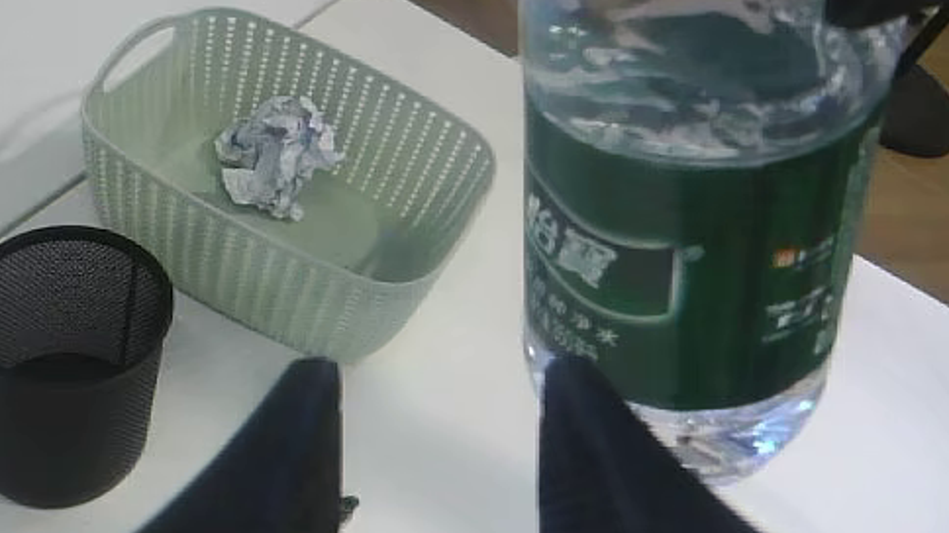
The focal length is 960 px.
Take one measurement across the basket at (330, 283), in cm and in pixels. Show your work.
Physical size: about 17.1 cm
Edges: (202, 300), (335, 51)
Apparent size = sqrt((335 - 202)^2 + (300 - 51)^2) = 282 px
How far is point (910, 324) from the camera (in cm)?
71.1
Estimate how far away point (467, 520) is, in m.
0.497
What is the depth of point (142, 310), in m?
0.449
